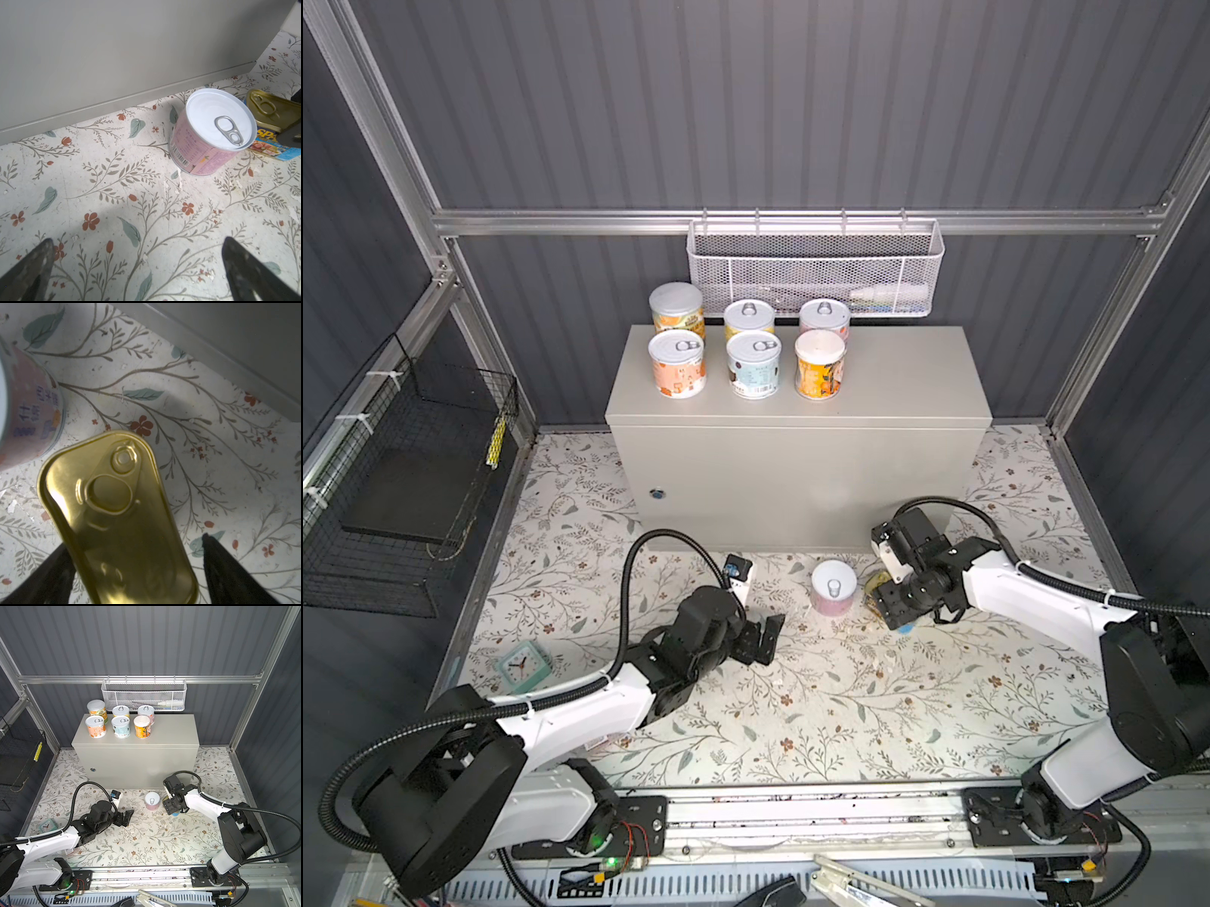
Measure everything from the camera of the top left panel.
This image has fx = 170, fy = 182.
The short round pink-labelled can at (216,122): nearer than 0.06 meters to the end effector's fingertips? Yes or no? No
